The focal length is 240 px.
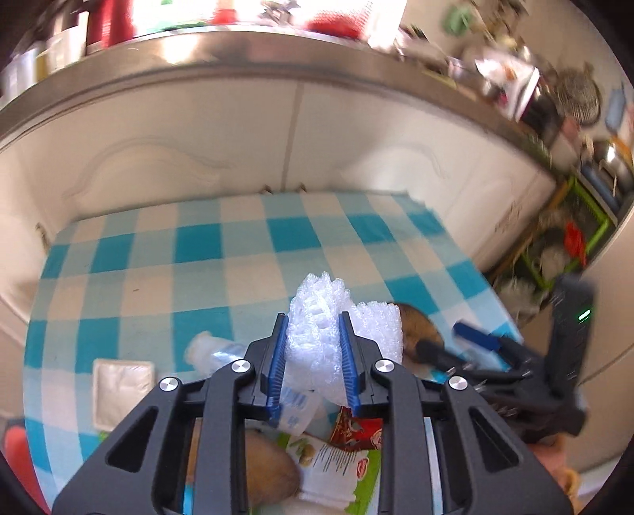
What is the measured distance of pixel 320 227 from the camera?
0.30 metres

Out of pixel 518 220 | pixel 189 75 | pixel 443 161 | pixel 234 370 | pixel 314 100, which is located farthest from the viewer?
pixel 518 220

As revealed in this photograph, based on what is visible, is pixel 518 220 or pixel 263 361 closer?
pixel 263 361

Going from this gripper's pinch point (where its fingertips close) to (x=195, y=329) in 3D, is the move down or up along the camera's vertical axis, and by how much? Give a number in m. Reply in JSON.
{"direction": "down", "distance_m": 0.026}

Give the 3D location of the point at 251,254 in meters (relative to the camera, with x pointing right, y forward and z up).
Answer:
(-0.066, 0.254, 0.005)

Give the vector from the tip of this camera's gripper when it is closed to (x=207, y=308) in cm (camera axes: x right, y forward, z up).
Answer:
(-9.6, 7.2, -1.0)

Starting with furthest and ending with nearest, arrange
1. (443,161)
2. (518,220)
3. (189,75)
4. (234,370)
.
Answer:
(518,220) → (443,161) → (189,75) → (234,370)

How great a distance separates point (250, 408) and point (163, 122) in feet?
0.95

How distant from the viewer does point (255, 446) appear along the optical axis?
11.8 cm

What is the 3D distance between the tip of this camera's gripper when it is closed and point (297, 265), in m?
0.13

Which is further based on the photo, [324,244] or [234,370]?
[324,244]

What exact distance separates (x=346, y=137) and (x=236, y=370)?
0.32 metres

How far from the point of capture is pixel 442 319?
24.7 cm

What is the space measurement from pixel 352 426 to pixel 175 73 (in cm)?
36.0

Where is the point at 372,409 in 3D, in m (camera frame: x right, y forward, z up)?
(0.019, 0.065, -0.048)

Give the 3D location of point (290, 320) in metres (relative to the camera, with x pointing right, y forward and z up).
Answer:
(-0.011, 0.116, -0.030)

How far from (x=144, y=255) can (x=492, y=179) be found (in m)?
0.72

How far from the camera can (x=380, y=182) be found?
0.39 meters

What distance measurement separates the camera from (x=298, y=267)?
0.26 metres

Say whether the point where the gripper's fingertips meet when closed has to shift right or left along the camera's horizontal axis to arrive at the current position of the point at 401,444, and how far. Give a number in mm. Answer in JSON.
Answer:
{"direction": "right", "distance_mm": 22}

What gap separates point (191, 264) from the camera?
22.8cm

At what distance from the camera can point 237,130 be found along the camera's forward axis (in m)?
0.25

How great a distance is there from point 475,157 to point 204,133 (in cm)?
49.8

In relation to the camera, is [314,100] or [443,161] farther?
[443,161]

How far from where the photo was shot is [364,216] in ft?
1.11

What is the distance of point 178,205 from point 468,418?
13.44 inches

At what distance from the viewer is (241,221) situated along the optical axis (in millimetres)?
285
